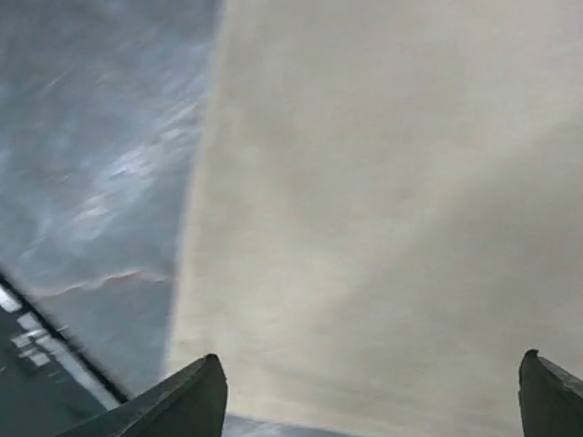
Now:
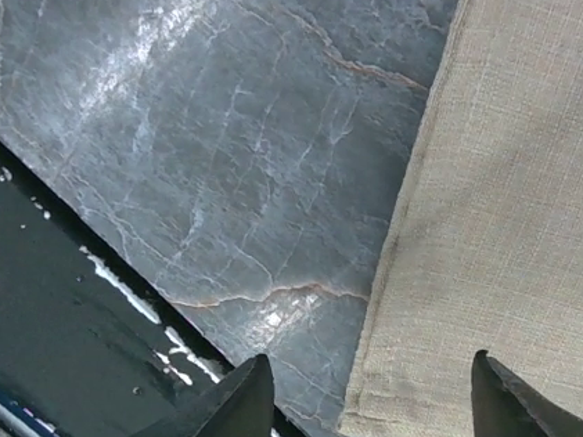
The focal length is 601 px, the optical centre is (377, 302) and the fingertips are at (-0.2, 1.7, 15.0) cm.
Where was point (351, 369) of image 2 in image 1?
[169, 341]
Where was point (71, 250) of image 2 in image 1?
out of view
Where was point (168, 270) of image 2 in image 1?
[22, 266]
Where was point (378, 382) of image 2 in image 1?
[188, 349]
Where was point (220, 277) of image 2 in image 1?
[64, 269]
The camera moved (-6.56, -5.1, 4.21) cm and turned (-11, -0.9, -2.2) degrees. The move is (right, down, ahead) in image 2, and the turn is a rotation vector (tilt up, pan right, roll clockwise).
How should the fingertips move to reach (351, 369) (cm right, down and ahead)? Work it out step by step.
Match in image 1: (169, 341)
Lens distortion: small
Corrected for the turn = (169, 341) rotated by (11, 0.9, 2.2) degrees = (179, 217)
Parallax in x = 179 - 351 = -172 px
Pixels from centre = 179 - 377 = -198 px
Depth = (focal length * move right - pixels from centre * move ahead) / parallax = (601 * (-6.56) - (-198) * 4.21) / (-172) = (-3942.56 - (-833.58)) / (-172) = -3108.98 / (-172) = 18.1 cm
Right of the camera = (x - centre x) * depth / focal length = (351 - 377) * 18.1 / 601 = -0.8 cm
Down from the camera = (y - centre y) * depth / focal length = (369 - 302) * 18.1 / 601 = 2.0 cm
From the fingertips = (right, down, depth) - fingertips = (-0.8, 2.0, 18.1) - (-0.2, 1.7, 15.0) = (-0.6, 0.3, 3.1) cm
If I closed now, would that point be between the fingertips? no
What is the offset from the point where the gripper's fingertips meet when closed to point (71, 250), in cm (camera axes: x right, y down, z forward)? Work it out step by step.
Match in image 1: out of view, so can't triangulate
Depth by eye: about 16.9 cm
Right of the camera = (x - centre x) * depth / focal length = (71 - 377) * 16.9 / 601 = -8.6 cm
Down from the camera = (y - centre y) * depth / focal length = (250 - 302) * 16.9 / 601 = -1.5 cm
From the fingertips = (right, down, depth) - fingertips = (-8.6, -1.5, 16.9) - (-0.2, 1.7, 15.0) = (-8.4, -3.2, 1.9) cm
If I closed now, would that point be between the fingertips? no
